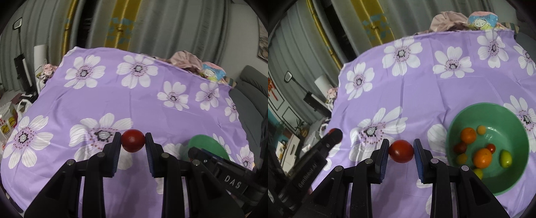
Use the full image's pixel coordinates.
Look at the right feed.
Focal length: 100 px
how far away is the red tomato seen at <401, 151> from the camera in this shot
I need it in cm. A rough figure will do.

11

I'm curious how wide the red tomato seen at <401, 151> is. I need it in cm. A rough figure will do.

3

